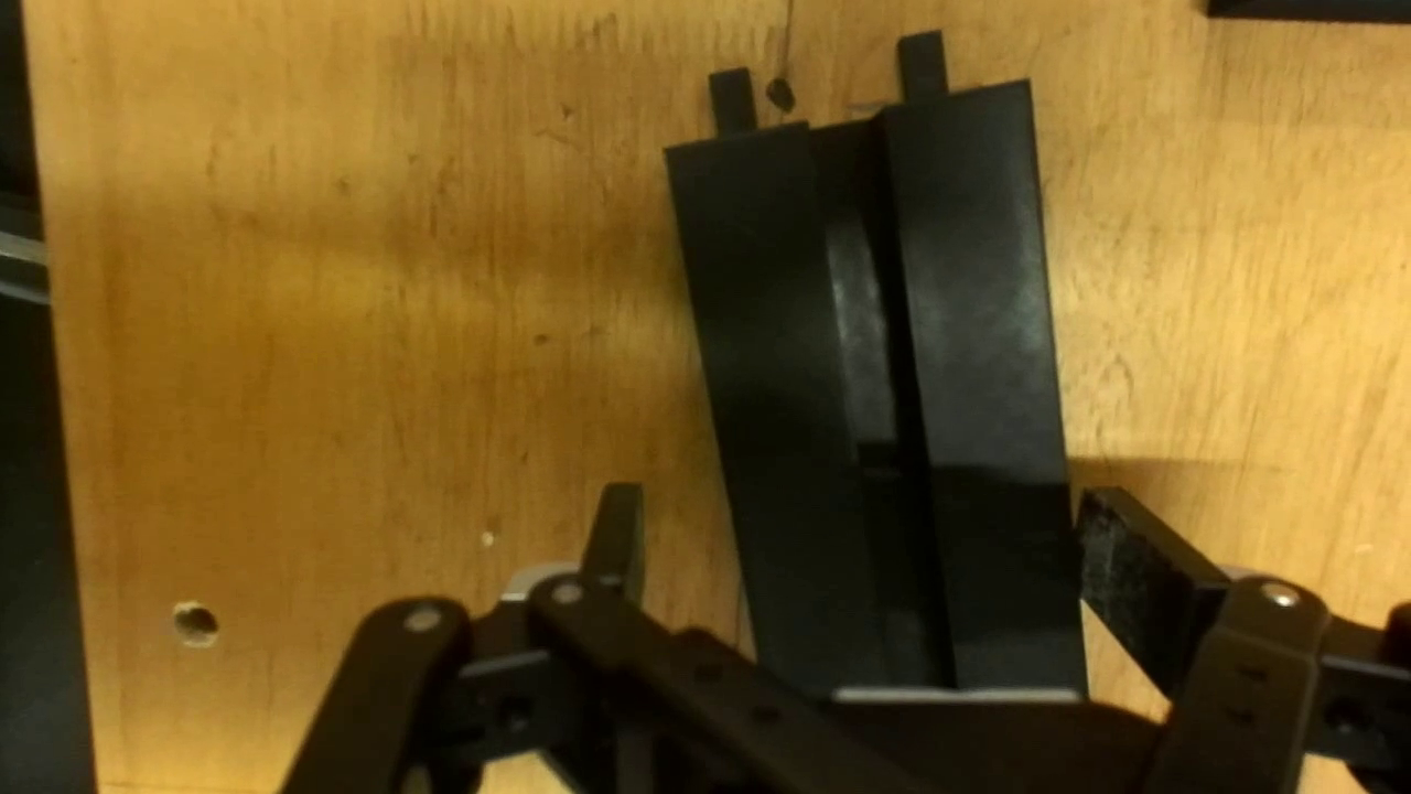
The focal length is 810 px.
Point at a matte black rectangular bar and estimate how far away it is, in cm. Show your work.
Pixel: (962, 152)
Opposite edges: (922, 404), (1057, 386)
Span in pixels = √((1057 − 922)² + (404 − 386)²) = 136 px
Physical span ≈ 2.4 cm
Depth = focal length × physical span ÷ span in pixels = 810 × 2.4 ÷ 136 = 14.3 cm
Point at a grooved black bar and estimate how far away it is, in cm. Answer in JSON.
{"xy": [918, 47], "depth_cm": 14.9}
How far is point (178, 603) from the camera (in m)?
0.176
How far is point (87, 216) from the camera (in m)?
0.159
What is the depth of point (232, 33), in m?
0.152
